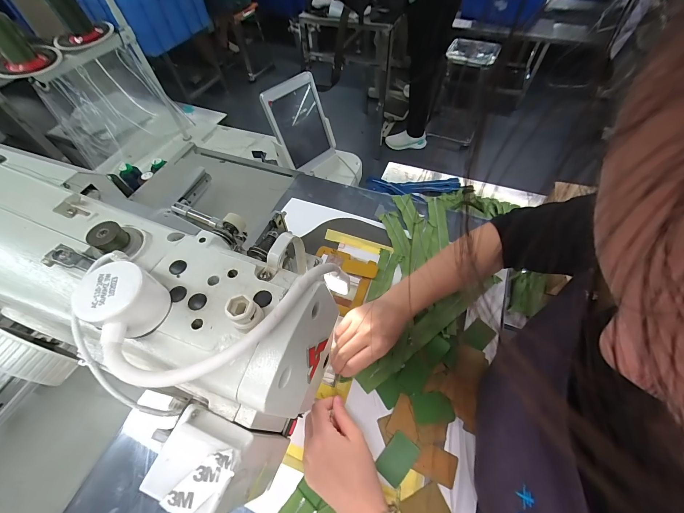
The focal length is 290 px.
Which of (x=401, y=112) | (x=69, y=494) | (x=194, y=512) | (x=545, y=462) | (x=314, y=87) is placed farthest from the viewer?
(x=401, y=112)

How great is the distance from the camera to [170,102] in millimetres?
881

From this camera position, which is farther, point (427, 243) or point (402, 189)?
point (402, 189)

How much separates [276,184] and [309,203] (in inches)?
3.90

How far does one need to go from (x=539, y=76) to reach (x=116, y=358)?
2.52 m

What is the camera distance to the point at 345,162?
32.99 inches

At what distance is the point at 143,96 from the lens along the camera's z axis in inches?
32.84

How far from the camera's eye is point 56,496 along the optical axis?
350mm

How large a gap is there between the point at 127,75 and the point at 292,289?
950 millimetres

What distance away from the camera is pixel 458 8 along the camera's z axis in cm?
150.8

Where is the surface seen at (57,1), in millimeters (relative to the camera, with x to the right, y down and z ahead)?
(-594, -533, 604)

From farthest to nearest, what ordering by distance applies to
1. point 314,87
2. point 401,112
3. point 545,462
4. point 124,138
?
point 401,112
point 124,138
point 314,87
point 545,462

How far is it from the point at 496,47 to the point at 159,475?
2.26 metres

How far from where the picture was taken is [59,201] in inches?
10.32

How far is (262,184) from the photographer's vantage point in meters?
0.65

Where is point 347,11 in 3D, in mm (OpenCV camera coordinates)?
(26, -1219, 1435)

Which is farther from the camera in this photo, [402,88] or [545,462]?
[402,88]

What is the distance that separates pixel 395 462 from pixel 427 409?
0.07 meters

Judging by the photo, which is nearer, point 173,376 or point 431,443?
point 173,376

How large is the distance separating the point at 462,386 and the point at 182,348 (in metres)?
0.36

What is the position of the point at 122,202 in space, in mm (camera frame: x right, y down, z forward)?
(-415, -101, 545)

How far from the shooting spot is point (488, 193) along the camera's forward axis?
967mm

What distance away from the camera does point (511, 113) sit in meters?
1.99
